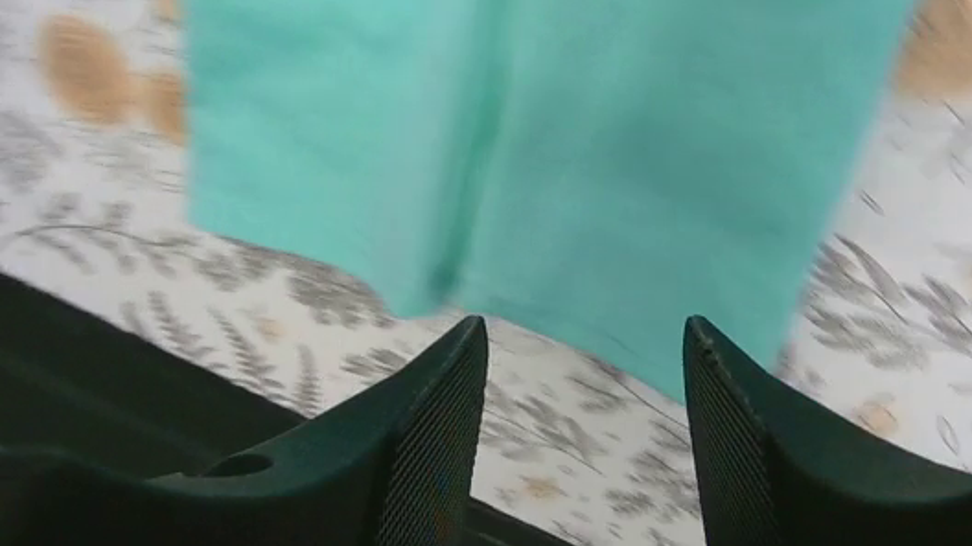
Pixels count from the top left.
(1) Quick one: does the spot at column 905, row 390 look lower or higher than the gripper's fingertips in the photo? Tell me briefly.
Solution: The spot at column 905, row 390 is lower in the photo.
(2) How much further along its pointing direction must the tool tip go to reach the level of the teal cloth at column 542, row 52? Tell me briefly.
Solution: About 3.6 inches along the axis.
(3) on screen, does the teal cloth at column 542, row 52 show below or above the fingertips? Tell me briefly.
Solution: In the photo, the teal cloth at column 542, row 52 is above the fingertips.
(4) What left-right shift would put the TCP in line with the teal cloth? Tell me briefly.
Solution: Maybe 0.5 inches to the left.
